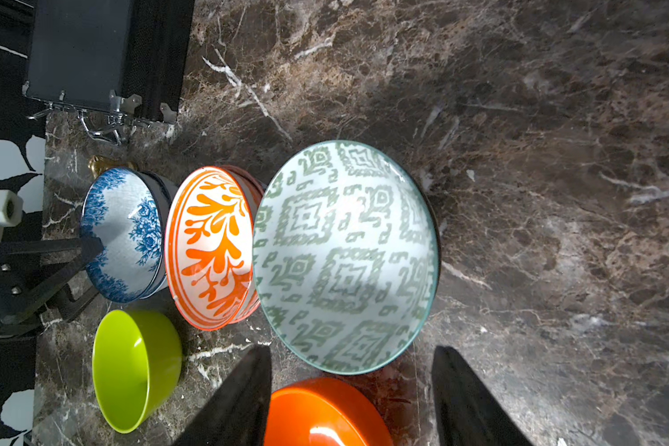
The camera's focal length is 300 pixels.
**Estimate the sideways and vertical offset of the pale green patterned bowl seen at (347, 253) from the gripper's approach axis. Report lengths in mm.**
Left: 1 millimetre and down: 48 millimetres

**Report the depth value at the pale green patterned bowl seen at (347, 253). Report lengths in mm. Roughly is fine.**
215 millimetres

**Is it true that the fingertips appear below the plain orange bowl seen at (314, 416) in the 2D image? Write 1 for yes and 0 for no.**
0

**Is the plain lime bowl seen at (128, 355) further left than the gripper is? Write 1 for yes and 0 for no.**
1

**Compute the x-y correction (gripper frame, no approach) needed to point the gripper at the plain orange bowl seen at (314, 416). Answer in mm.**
Left: 26 millimetres, then down: 160 millimetres

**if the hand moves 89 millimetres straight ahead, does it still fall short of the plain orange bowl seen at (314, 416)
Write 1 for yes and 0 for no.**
0

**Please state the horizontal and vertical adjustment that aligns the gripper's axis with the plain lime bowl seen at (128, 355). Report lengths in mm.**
Left: 263 millimetres, then down: 236 millimetres

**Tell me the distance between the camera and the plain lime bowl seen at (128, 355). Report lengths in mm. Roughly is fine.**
355 millimetres

